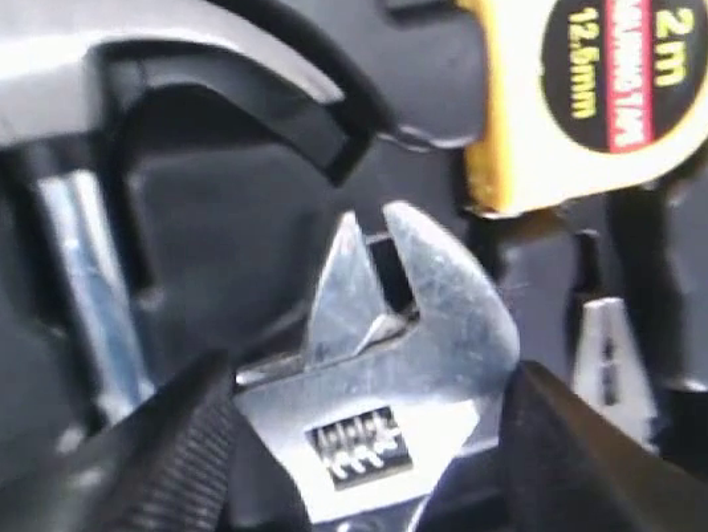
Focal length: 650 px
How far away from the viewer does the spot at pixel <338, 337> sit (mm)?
The depth is 116 mm.
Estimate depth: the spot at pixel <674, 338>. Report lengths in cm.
16.4 cm, roughly.
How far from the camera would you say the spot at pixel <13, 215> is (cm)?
It's 11.3 cm away.
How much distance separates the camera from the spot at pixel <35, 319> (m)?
Around 0.116 m.
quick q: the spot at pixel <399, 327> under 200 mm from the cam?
yes
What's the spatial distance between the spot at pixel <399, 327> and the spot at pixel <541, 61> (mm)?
Somewhere around 61 mm.
